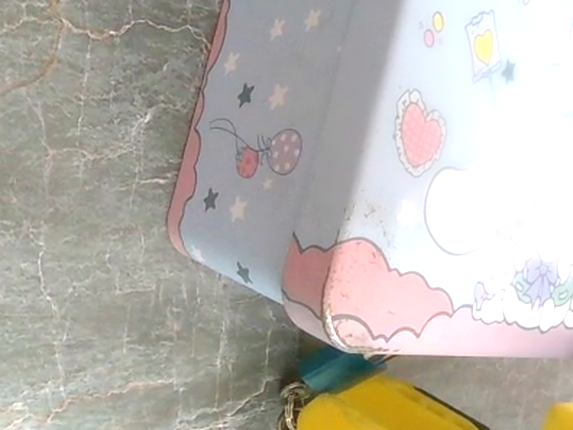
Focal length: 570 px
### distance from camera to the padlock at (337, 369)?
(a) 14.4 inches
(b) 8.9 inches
b

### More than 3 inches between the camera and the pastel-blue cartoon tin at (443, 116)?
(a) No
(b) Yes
b

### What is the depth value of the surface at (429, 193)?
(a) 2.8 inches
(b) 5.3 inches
b

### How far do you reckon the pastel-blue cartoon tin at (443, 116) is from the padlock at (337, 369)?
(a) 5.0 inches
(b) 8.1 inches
a

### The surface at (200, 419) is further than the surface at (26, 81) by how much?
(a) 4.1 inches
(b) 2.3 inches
b

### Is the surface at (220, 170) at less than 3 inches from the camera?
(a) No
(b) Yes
a

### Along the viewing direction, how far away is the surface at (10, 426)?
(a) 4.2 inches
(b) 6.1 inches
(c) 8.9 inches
b

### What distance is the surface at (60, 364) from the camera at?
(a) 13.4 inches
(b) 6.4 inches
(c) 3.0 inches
b

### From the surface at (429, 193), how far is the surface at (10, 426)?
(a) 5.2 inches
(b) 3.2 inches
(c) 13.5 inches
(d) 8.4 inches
a

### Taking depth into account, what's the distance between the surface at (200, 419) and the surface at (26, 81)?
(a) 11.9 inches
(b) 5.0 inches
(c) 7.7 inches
b

